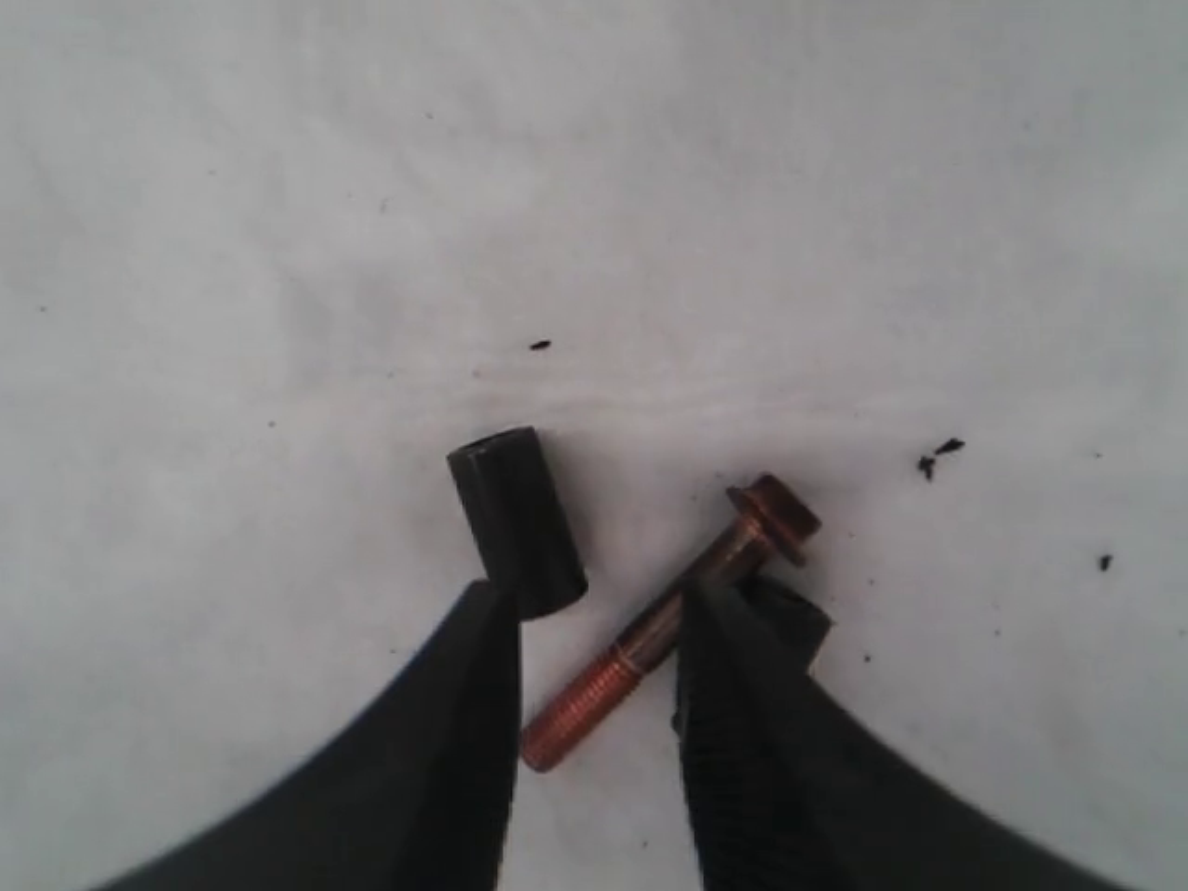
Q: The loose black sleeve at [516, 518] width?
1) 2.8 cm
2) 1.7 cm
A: 2
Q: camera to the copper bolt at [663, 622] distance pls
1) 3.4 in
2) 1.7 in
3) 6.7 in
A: 3
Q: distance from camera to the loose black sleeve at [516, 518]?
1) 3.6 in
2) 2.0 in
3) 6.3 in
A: 3
